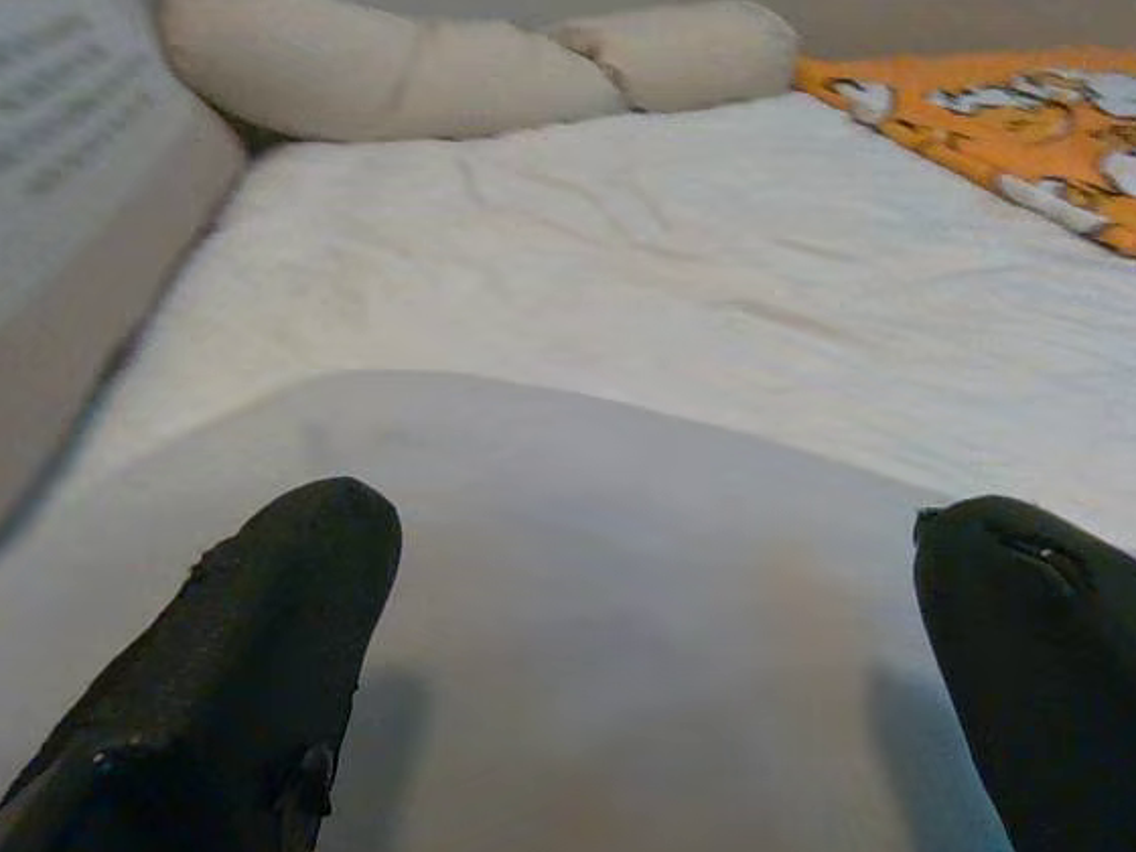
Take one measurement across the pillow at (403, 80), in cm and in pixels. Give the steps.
True span ≈ 44.6 cm
Edge pixels: (163, 33), (591, 117)
Apparent span = √((591 − 163)² + (117 − 33)²) = 436 px
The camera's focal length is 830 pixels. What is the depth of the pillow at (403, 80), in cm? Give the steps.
Depth = focal length × true span / apparent span = 830 × 44.6 / 436 = 84.9 cm
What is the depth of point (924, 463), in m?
0.428
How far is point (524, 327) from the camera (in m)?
0.563
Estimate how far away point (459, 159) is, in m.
0.857
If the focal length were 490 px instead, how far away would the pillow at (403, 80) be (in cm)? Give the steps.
Depth = focal length × true span / apparent span = 490 × 44.6 / 436 = 50.1 cm
